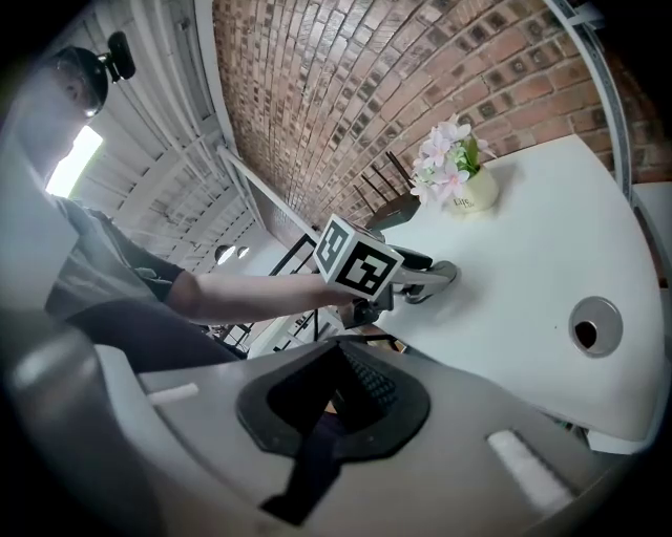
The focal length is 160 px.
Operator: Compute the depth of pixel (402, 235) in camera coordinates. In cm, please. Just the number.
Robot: 48
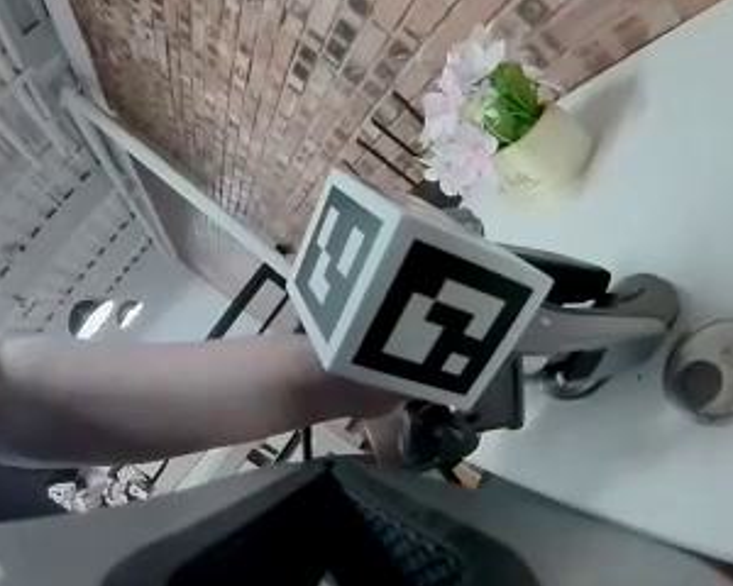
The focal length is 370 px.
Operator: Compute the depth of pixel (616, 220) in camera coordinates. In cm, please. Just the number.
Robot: 29
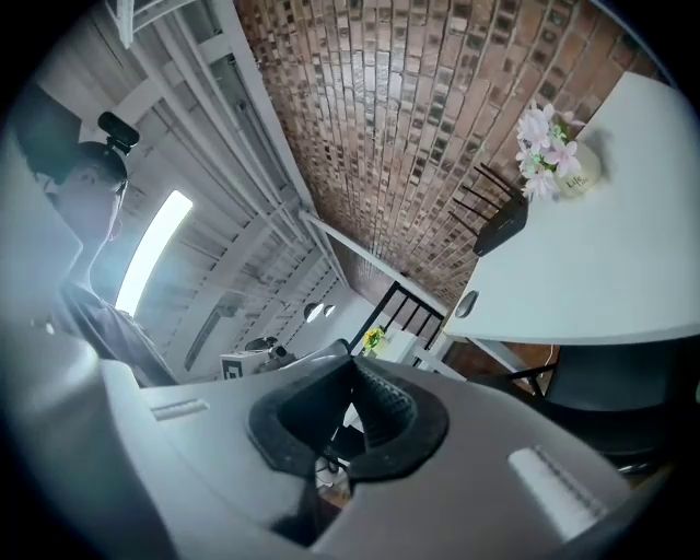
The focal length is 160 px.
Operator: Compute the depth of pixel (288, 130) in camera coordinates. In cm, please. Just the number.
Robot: 101
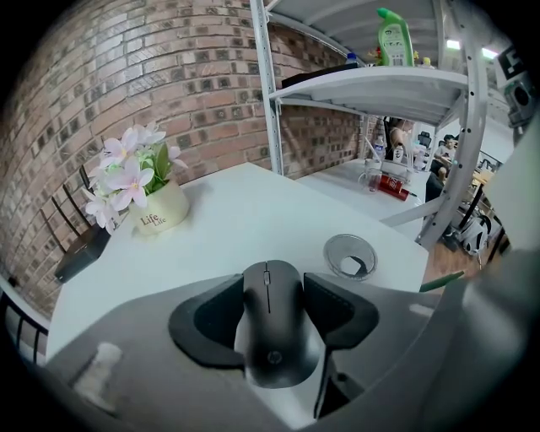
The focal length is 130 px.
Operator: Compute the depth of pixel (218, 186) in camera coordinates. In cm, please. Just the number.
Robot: 35
